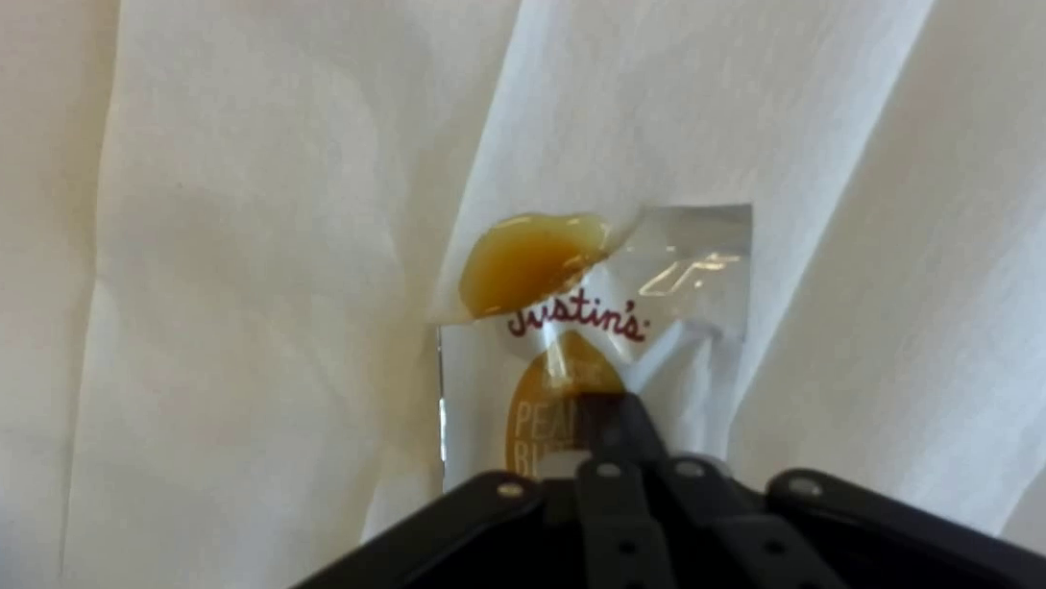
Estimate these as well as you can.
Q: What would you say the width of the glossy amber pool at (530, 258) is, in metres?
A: Close to 0.020 m.
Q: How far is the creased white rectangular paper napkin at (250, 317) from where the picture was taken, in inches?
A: 6.7 in from the camera.
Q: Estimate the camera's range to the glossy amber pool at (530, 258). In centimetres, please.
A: Around 15.7 cm.
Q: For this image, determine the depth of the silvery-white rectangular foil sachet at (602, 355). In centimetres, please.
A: 15.8 cm or so.
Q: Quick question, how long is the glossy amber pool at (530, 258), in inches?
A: I make the glossy amber pool at (530, 258) about 1.4 in.
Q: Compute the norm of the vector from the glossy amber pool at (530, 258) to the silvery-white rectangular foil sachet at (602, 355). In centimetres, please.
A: About 2.7 cm apart.
